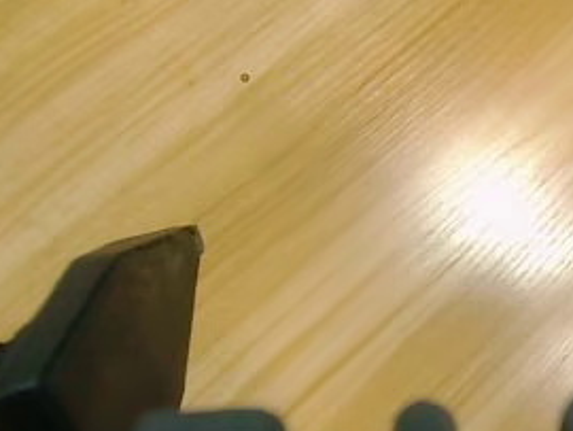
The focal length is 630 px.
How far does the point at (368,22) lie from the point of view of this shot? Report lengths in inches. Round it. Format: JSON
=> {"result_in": 12}
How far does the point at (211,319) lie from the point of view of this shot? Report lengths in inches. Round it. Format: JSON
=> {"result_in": 11}
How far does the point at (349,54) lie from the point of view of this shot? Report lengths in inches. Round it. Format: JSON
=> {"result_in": 11}
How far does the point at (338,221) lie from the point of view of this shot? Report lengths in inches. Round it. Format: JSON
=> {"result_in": 11}
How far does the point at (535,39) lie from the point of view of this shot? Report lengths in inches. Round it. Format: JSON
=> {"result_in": 12}
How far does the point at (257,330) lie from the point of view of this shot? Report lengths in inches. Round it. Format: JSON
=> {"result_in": 11}
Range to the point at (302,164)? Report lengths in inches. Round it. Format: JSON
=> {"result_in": 11}
